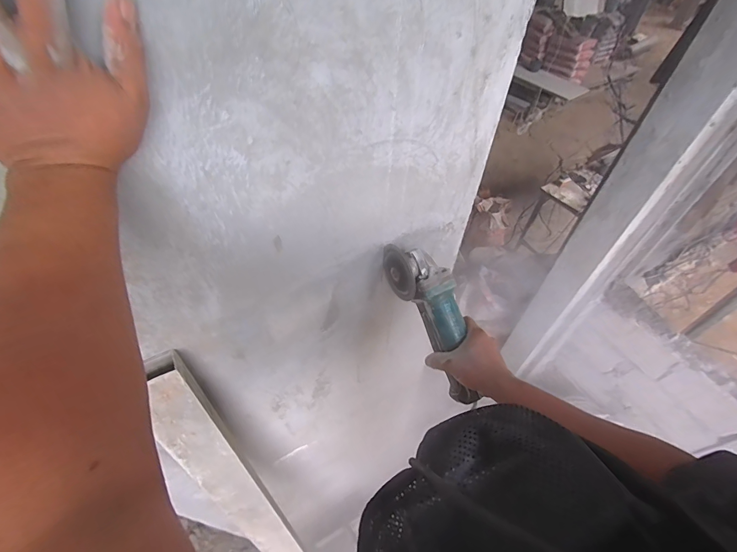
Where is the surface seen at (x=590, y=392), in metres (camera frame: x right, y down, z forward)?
(1.237, 0.649, 1.954)

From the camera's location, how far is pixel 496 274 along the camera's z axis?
2.301 metres

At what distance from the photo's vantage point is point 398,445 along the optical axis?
53.18 inches

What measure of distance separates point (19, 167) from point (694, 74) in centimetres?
144.7

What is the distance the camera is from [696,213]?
1.539 m

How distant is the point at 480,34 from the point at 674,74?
99.1 cm

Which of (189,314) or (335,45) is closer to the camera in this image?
(335,45)

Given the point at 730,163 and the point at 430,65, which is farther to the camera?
the point at 730,163

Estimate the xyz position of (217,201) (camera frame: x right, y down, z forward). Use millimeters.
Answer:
(-167, -83, 390)

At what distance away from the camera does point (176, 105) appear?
31.0 cm

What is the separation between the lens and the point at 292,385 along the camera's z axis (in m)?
0.771

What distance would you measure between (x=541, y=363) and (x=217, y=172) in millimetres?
2192

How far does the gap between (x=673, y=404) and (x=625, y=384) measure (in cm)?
19.5

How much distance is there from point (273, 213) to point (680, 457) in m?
0.550

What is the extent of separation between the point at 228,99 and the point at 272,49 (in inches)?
2.38

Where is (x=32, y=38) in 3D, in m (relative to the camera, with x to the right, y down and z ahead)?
(-0.211, -0.149, 0.220)

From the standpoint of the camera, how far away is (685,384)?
1578mm

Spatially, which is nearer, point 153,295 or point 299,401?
point 153,295

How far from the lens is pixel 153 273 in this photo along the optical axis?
413 mm

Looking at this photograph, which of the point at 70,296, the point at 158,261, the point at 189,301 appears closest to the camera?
the point at 70,296

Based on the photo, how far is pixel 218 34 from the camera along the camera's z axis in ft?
0.950

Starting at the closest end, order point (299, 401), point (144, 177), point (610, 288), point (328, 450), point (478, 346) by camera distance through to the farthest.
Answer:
1. point (144, 177)
2. point (478, 346)
3. point (299, 401)
4. point (328, 450)
5. point (610, 288)

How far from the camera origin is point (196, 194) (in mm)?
372
